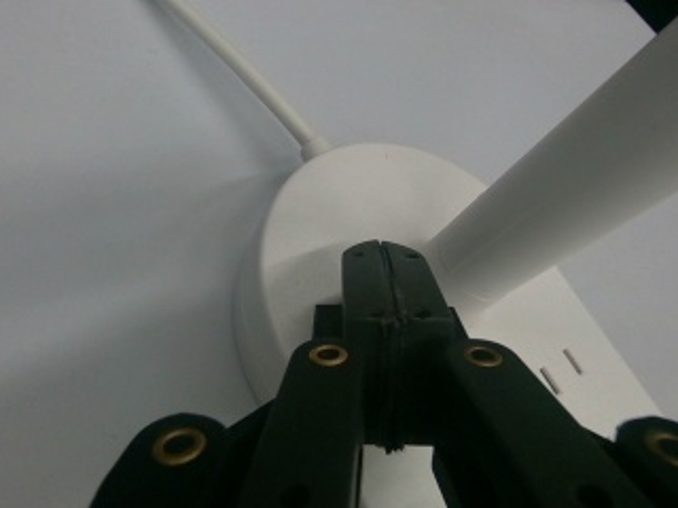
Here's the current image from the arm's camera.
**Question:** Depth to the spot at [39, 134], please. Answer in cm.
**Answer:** 13.4 cm

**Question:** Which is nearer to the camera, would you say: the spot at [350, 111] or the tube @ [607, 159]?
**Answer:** the tube @ [607, 159]

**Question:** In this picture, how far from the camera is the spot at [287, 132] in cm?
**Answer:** 17.4 cm

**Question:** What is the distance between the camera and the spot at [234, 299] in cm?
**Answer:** 13.2 cm

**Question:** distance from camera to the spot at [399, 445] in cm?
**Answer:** 7.7 cm

